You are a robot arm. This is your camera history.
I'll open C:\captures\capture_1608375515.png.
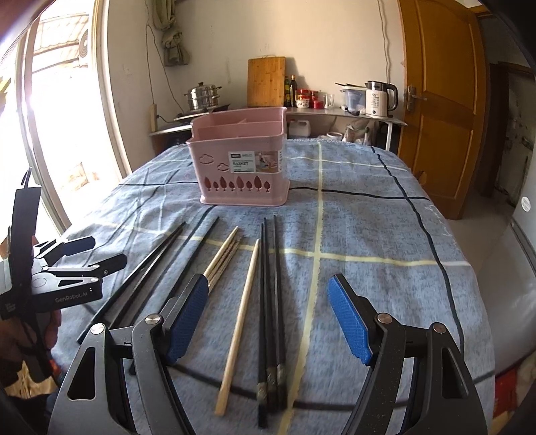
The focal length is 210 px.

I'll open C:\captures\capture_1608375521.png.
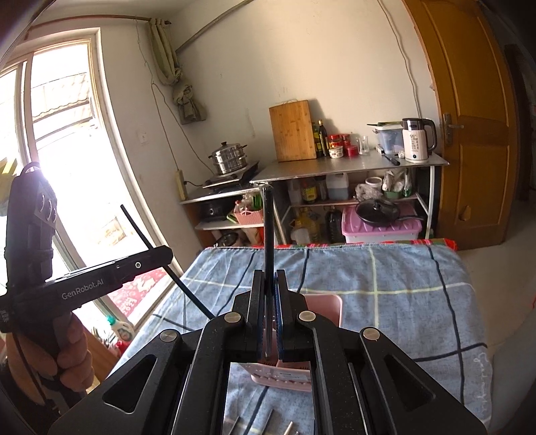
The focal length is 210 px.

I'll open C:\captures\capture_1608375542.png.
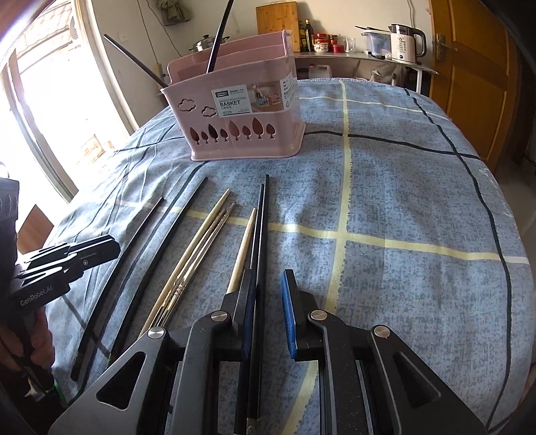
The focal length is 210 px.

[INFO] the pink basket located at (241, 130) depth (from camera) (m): 0.209
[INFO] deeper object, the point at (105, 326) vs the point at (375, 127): point at (375, 127)
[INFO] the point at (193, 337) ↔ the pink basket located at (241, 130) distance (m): 0.206
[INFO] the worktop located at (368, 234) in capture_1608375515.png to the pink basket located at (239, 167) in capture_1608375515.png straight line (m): 0.201
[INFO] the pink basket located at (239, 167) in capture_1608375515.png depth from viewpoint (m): 0.291
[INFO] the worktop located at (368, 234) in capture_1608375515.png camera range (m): 0.242
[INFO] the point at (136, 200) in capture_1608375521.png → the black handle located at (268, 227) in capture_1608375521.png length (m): 1.488
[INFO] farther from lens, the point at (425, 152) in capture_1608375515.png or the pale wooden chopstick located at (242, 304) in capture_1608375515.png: point at (425, 152) in capture_1608375515.png
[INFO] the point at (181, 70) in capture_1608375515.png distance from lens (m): 1.386
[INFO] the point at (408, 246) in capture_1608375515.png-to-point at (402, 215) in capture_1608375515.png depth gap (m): 0.050
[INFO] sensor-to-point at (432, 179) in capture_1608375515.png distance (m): 1.166
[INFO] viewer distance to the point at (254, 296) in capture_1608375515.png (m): 0.191
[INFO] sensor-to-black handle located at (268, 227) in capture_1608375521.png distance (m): 0.110
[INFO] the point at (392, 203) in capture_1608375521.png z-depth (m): 1.169
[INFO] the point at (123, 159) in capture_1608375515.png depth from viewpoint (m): 1.229
